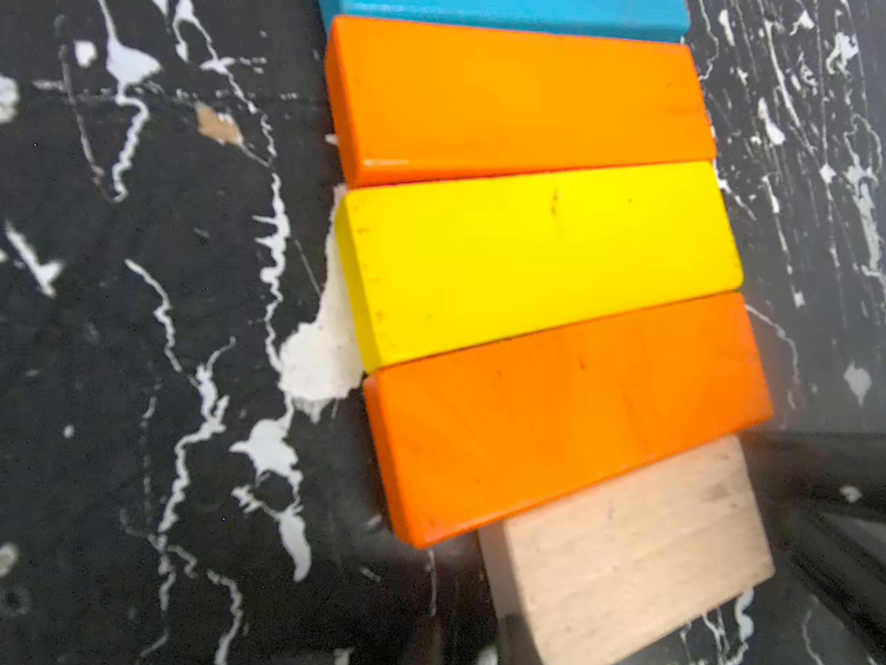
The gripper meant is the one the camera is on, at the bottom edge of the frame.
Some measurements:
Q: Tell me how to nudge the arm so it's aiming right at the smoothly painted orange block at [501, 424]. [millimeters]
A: 5 mm right, 35 mm up.
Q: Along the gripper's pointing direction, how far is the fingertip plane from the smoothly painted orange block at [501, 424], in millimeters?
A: 15 mm.
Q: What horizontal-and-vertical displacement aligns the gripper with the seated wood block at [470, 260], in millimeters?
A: 1 mm left, 58 mm up.
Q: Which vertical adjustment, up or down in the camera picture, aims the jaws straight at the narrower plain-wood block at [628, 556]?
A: Up.
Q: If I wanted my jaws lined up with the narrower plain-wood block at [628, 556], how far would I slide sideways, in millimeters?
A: 29 mm right.
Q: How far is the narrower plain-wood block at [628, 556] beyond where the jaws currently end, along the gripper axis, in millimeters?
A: 9 mm.
